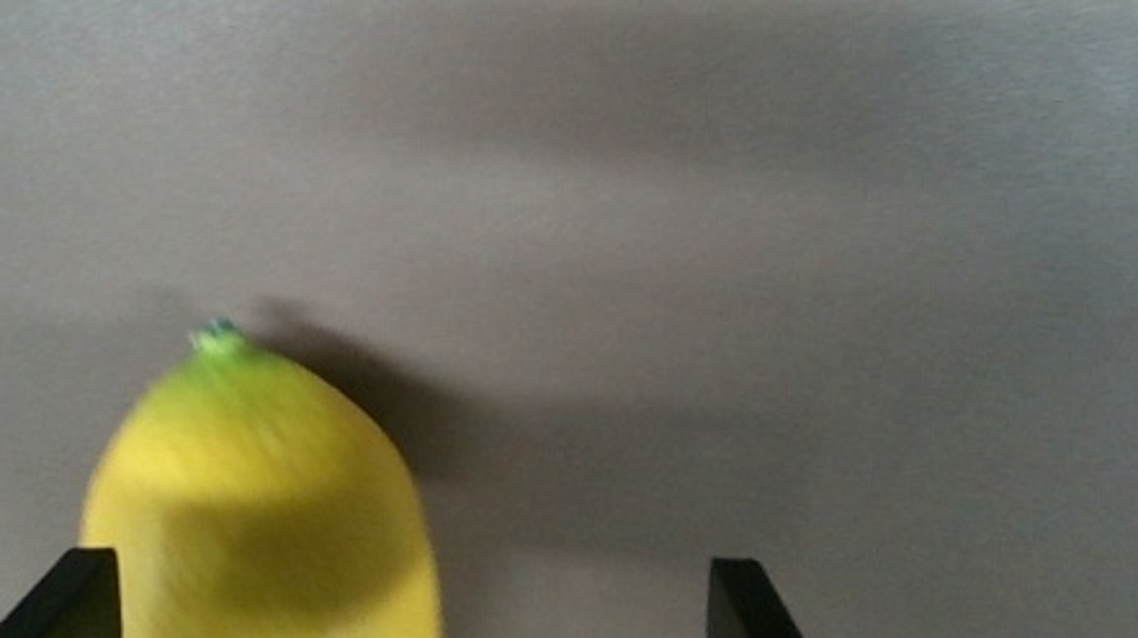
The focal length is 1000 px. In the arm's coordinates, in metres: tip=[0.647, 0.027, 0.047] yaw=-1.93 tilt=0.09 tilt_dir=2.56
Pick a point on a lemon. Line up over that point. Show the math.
Lemon: pixel (256, 508)
Going straight down, the gripper lands at: (420, 580)
Error right in the image ≈ -0.025 m
Error up in the image ≈ 0.018 m
Image right, in the arm's axes = (cos(yaw), sin(yaw)) = (cos(-1.93), sin(-1.93)) = (-0.352, -0.936)
Image up, in the arm's axes = (-sin(yaw), cos(yaw)) = (0.936, -0.352)
Move = error right × image right + error up × image up = -0.025 × (-0.352, -0.936) + 0.018 × (0.936, -0.352) = (0.026, 0.017) m
Target = tip + move = (0.647, 0.027) + (0.026, 0.017) = (0.673, 0.044) m
Distance to move = √(0.026² + 0.017²) = 0.031 m
Lined up before the move (within 0.02 m)? 0.031 ≥ 0.02, so no
